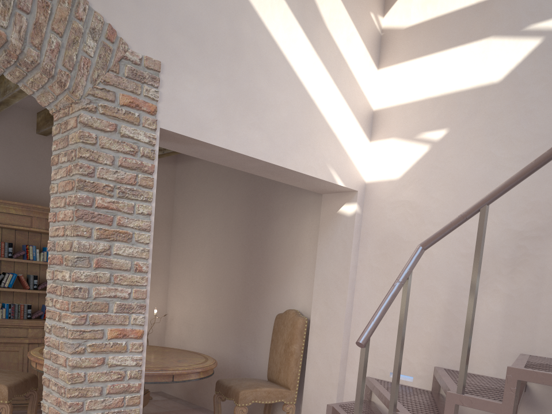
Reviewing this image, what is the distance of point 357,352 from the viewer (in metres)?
4.14

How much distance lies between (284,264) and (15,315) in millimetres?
2662

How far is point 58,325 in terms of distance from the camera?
2832mm

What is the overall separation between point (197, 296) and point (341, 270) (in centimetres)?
222

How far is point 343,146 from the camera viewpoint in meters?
4.25

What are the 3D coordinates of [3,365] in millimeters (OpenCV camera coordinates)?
(-2614, 1480, 4825)

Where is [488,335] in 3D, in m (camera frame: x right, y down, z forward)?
(1.43, 0.83, 3.39)

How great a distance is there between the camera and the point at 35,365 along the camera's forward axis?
378 cm

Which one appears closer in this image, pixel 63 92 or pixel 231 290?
pixel 63 92

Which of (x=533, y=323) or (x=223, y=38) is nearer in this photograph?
(x=533, y=323)

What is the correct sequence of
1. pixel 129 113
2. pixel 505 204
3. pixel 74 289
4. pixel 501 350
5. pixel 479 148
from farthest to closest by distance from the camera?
pixel 479 148, pixel 505 204, pixel 501 350, pixel 129 113, pixel 74 289

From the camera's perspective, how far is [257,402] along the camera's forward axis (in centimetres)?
416

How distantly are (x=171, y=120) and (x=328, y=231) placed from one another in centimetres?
178

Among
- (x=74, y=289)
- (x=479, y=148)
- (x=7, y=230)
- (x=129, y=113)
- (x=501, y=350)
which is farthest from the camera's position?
(x=7, y=230)

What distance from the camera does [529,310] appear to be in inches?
127

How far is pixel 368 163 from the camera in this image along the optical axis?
14.6ft

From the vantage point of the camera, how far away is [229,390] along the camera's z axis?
4.26m

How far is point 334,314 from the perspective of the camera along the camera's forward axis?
429 cm

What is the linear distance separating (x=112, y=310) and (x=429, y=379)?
2272 mm

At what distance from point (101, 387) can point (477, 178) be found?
2.79 meters

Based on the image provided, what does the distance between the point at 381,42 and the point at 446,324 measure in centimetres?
231

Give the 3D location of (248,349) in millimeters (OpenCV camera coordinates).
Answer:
(-279, 1412, 5138)

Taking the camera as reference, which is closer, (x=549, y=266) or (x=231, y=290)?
(x=549, y=266)
